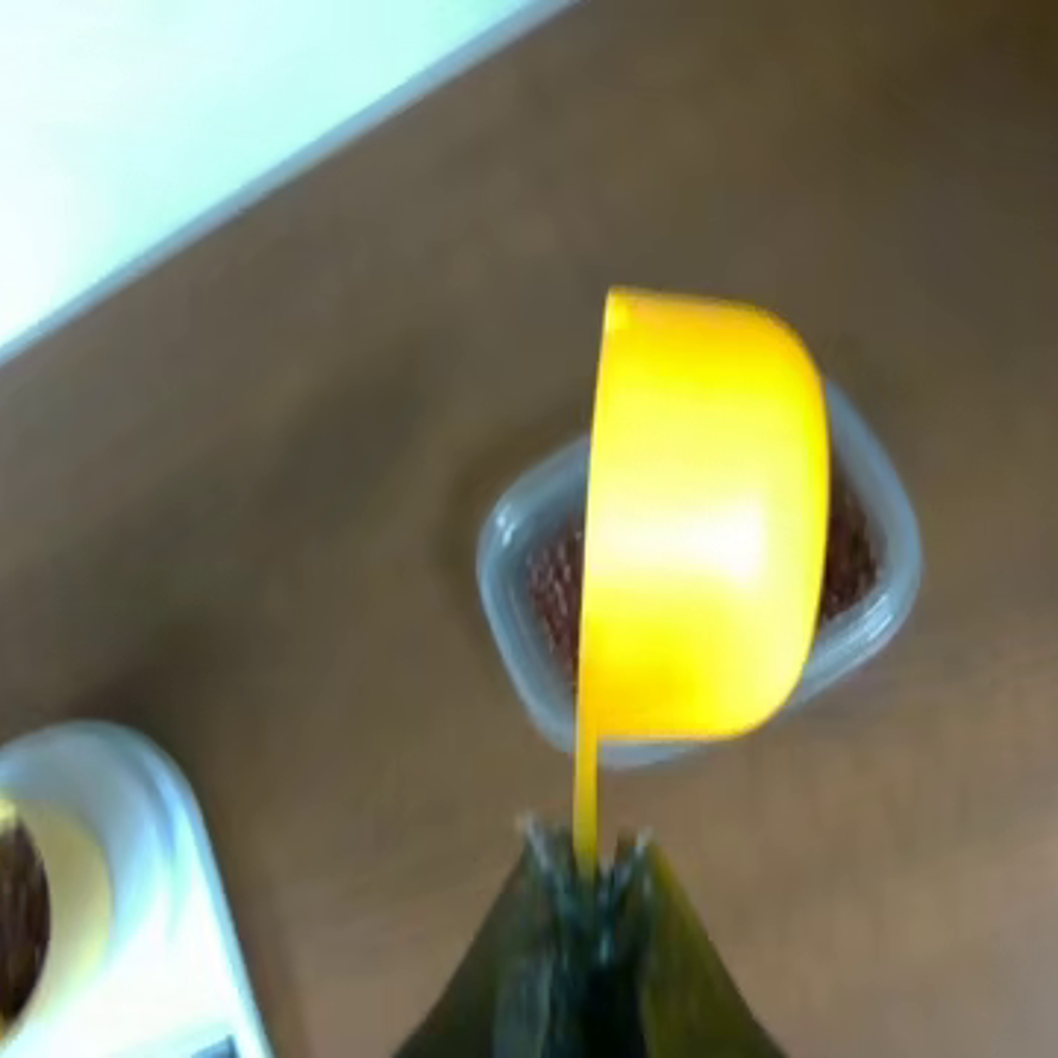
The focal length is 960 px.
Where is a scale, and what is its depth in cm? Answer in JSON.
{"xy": [166, 1003], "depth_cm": 43.4}
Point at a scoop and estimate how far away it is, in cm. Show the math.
Location: (709, 442)
Opposite edges: (582, 574), (817, 588)
Span in pixels = sqrt((817 - 582)^2 + (588 - 574)^2) = 235 px
Physical span: about 2.9 cm
Depth = focal length * physical span / span in pixels = 960 * 2.9 / 235 = 11.8 cm
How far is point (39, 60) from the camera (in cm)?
45.1
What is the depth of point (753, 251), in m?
0.464
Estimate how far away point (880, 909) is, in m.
0.377
